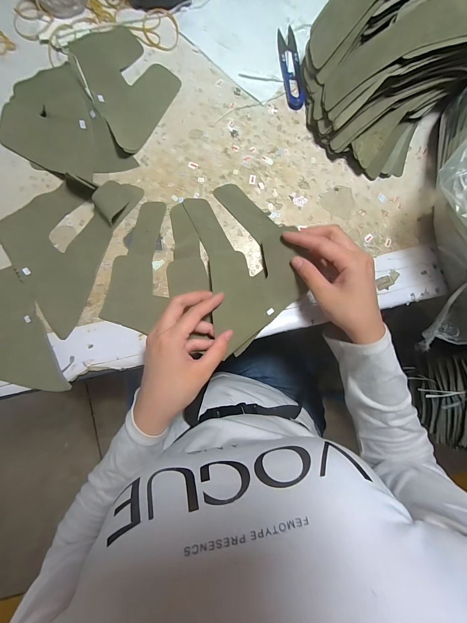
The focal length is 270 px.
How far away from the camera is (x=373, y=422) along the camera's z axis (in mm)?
315

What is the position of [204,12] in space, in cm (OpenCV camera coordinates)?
(-3.6, -37.1, 33.3)

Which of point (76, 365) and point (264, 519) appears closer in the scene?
point (264, 519)

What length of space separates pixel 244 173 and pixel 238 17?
197 millimetres

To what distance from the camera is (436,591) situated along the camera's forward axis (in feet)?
0.48

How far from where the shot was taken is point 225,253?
31.9 centimetres

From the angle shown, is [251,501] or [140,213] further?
[140,213]

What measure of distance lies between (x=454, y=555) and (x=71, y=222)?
1.437ft

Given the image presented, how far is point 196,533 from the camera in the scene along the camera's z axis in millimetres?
179

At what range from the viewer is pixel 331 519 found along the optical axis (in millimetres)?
173

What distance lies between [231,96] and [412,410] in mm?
429

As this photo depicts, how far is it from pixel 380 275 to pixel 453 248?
7.4cm

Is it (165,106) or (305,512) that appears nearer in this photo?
(305,512)

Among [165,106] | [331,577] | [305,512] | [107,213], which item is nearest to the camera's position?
[331,577]

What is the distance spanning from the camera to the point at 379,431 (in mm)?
318

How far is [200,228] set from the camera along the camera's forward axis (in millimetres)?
319

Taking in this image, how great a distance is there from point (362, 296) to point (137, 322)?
0.24 metres

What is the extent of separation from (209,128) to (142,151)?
87mm

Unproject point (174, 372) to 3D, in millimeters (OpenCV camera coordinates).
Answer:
(-55, 57, 250)

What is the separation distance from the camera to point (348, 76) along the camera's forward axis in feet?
0.91

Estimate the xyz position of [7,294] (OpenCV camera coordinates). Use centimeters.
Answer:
(-25.4, -1.9, 30.3)

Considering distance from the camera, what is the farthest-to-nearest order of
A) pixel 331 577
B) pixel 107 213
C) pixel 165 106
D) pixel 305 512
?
pixel 165 106 > pixel 107 213 > pixel 305 512 > pixel 331 577

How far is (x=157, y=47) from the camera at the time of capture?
0.33m
